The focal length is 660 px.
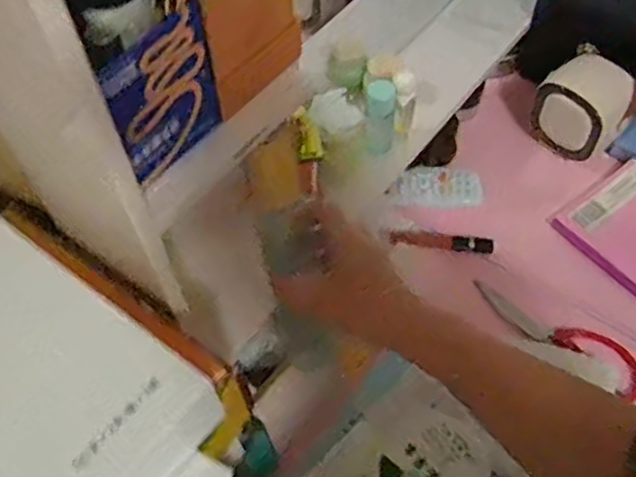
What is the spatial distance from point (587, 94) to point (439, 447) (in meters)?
0.45

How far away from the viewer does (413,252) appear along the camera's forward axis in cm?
69.1

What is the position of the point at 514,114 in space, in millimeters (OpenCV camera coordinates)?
(244, -153, 816)

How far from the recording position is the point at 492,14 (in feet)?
2.69

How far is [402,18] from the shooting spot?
769 millimetres

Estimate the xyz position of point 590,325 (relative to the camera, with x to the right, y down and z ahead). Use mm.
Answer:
(275, 88, 652)

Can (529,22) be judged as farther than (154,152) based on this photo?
Yes

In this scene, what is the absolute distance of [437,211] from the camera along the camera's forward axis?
0.72 m

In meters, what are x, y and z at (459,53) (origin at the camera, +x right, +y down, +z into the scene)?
(0.167, -0.218, 0.780)

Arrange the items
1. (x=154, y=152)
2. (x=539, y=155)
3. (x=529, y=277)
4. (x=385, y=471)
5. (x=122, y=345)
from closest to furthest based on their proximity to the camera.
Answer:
(x=154, y=152) < (x=122, y=345) < (x=385, y=471) < (x=529, y=277) < (x=539, y=155)

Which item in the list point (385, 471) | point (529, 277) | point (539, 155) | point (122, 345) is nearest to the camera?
point (122, 345)

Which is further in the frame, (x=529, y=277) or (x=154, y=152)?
(x=529, y=277)

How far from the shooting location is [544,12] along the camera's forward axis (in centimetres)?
81.0

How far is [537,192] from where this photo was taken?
0.76 meters

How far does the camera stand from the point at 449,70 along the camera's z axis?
0.76 meters

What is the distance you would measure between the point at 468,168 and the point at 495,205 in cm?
5.3

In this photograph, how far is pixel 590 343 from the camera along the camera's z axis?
629 mm

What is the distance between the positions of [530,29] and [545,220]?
0.857 feet

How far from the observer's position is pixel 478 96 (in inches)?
32.25

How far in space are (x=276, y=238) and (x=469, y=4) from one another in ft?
1.62

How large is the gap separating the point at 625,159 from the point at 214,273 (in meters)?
0.51

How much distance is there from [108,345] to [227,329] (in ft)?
0.46

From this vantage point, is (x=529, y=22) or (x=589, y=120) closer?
(x=589, y=120)
